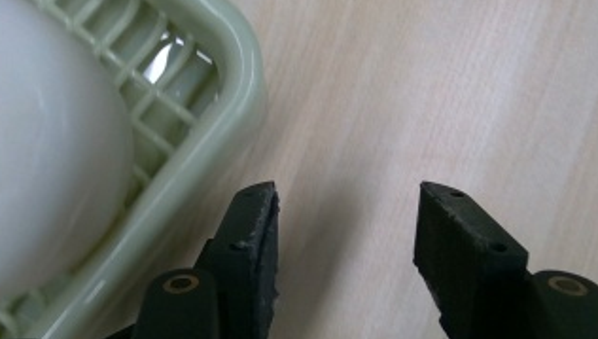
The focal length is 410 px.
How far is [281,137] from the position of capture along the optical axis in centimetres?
12.9

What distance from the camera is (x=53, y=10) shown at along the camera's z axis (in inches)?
4.68

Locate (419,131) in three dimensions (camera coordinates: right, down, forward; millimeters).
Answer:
(39, -12, 133)

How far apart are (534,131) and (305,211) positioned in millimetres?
83

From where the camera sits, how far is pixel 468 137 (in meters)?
0.14

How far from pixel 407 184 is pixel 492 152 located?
1.25 inches

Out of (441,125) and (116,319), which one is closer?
(116,319)

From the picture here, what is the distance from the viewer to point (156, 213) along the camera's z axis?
9.2 cm

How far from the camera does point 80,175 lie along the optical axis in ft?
0.25

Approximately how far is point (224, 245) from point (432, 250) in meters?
0.05

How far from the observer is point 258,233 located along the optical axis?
0.258ft

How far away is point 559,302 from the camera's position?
0.06 meters

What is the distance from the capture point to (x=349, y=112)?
131mm

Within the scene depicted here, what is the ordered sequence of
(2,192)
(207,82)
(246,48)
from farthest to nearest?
(207,82), (246,48), (2,192)

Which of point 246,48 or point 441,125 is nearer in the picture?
point 246,48

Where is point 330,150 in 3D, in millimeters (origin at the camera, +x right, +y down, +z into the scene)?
(10, -6, 130)

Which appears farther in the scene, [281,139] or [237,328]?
[281,139]

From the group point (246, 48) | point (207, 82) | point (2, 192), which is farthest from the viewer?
point (207, 82)

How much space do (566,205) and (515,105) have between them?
3.9 cm

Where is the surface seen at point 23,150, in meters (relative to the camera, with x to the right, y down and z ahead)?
(-0.047, -0.003, 0.072)

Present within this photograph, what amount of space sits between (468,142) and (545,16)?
52 millimetres

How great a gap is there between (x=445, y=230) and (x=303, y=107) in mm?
64

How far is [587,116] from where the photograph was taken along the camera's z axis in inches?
5.49
